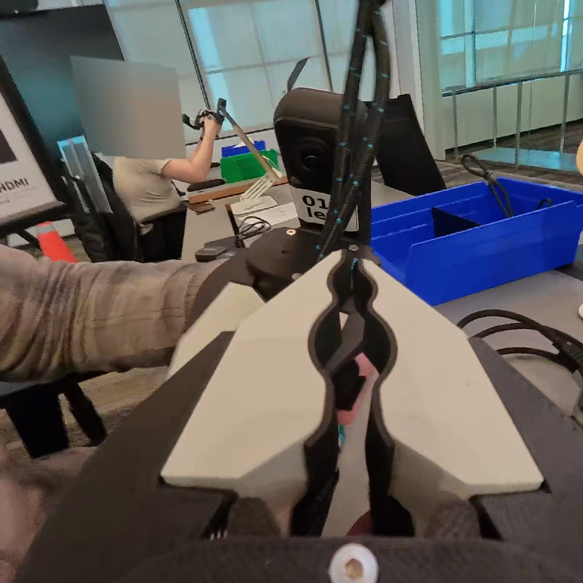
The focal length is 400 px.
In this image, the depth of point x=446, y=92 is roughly 186.1 in.
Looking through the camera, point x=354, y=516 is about 11.4 in away.
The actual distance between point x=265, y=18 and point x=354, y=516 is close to 219.1 in.
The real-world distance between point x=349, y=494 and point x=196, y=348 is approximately 8.0 in.
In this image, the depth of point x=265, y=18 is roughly 187.2 in.
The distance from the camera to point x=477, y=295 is 20.7 in.
